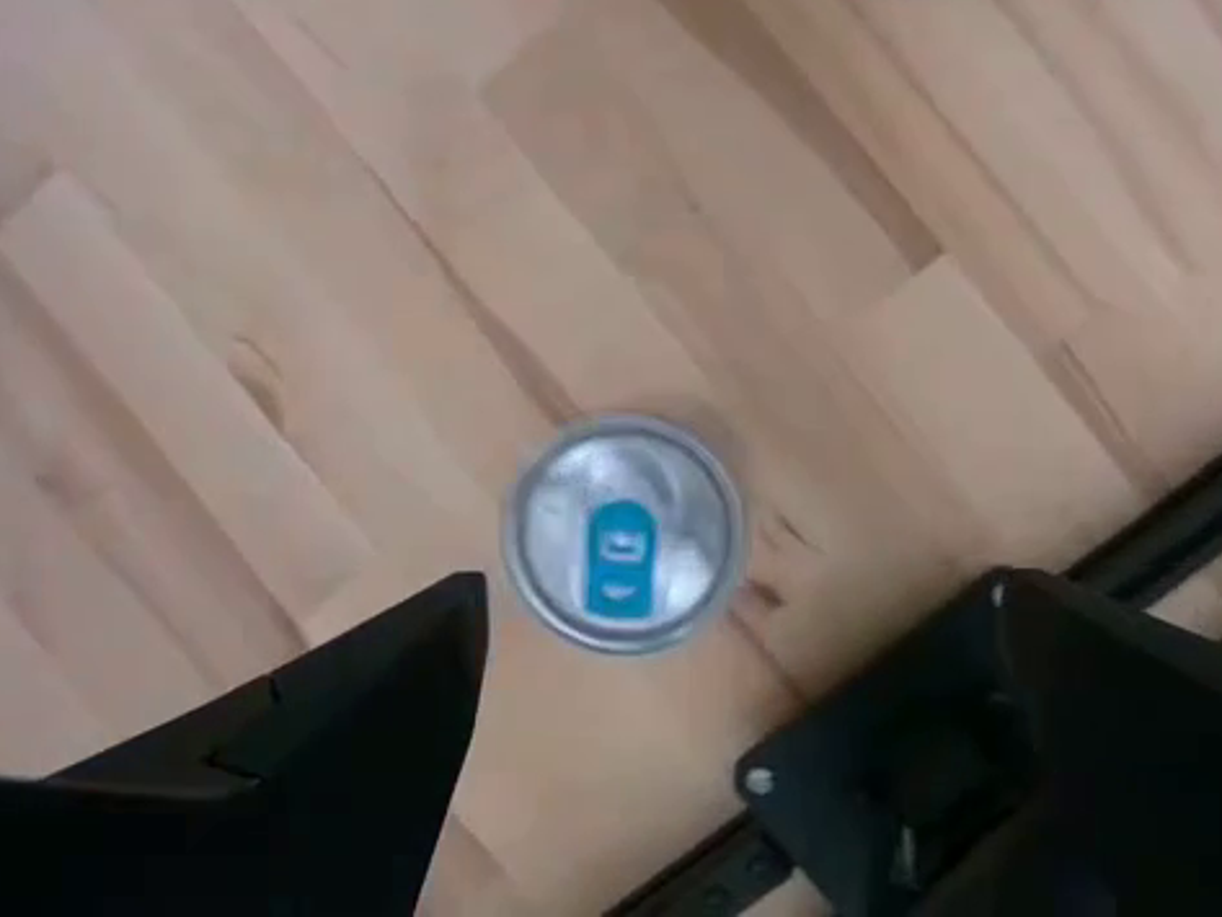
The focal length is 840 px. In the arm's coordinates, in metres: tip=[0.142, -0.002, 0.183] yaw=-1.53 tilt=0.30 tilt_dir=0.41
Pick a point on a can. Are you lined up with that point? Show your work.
Can: at (621, 512)
Going straight down, the gripper lands at: (762, 463)
Gap right in the picture ~ -0.029 m
Gap up in the picture ~ 0.001 m
Picture right, in the arm's axes = (cos(yaw), sin(yaw)) = (cos(-1.53), sin(-1.53)) = (0.041, -0.999)
Picture up, in the arm's axes = (-sin(yaw), cos(yaw)) = (0.999, 0.041)
Move = gap right * picture right + gap up * picture up = -0.029 * (0.041, -0.999) + 0.001 * (0.999, 0.041) = (0.000, 0.029) m
New position = tip + move = (0.142, -0.002) + (0.000, 0.029) = (0.142, 0.027) m
Length of the move = sqrt(0.000**2 + 0.029**2) = 0.029 m
Lined up (within 0.02 m)? 0.029 >= 0.02, so no
